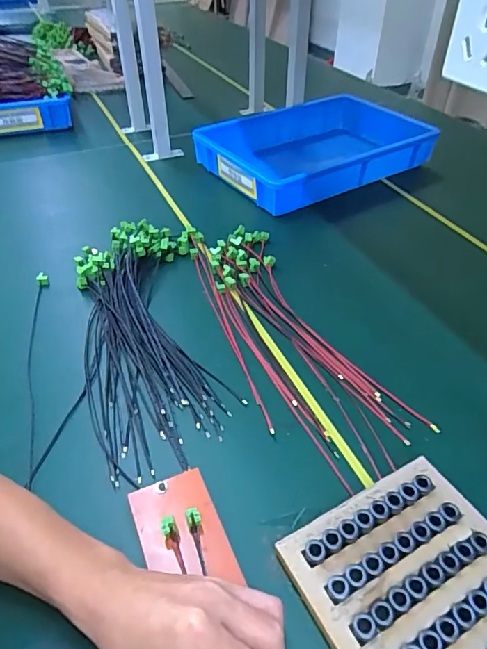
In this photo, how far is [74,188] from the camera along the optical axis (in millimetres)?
1052

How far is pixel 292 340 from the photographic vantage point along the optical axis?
61.8cm

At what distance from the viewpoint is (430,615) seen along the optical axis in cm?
35.5

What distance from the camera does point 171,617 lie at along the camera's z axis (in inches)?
12.06

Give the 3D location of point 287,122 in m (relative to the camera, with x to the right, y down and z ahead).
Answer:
(0.100, -0.457, 1.052)

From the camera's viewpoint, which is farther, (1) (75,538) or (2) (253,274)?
(2) (253,274)

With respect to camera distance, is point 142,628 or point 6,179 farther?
point 6,179

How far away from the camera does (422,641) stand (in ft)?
1.114

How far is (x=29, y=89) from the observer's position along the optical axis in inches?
39.53

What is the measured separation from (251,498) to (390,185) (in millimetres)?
732

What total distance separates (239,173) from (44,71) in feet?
1.766

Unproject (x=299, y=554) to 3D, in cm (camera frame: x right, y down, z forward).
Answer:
(4.7, 19.4, 39.1)

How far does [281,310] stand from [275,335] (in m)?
0.042

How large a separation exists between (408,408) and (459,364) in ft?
0.309

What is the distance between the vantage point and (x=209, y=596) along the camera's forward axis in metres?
0.319

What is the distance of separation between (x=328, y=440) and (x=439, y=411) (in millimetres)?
137

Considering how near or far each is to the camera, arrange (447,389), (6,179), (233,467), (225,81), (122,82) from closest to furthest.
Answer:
(233,467)
(447,389)
(6,179)
(122,82)
(225,81)

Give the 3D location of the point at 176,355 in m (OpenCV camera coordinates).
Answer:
(-0.084, 0.039, 0.583)

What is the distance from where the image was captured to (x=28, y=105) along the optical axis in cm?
100.1

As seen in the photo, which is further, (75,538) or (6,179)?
(6,179)

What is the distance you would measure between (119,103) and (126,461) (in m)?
1.073

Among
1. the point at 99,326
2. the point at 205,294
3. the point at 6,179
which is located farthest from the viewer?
the point at 6,179

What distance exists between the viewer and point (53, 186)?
3.422ft
